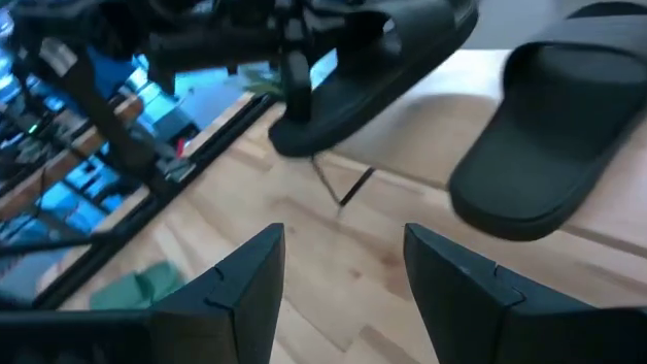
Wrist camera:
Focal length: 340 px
Q: What's the distance from my viewpoint to the surface at (620, 85) (meters)?
A: approximately 0.24 metres
Q: Looking at this photo, what's the depth of the surface at (611, 180) (meters)?
A: approximately 0.23 metres
Q: How far would I have to move to get from the surface at (562, 117) to the surface at (103, 12) in a straight line (meters)?
A: approximately 0.37 metres
Q: Please estimate how far the surface at (611, 180) lies from the surface at (580, 32). (Unit: meters)
A: approximately 0.11 metres
Q: Find the depth of the surface at (580, 32). (Unit: meters)
A: approximately 0.24 metres
Q: The surface at (89, 147) is further than the surface at (363, 76) by how much (meters)?
A: approximately 1.18 metres
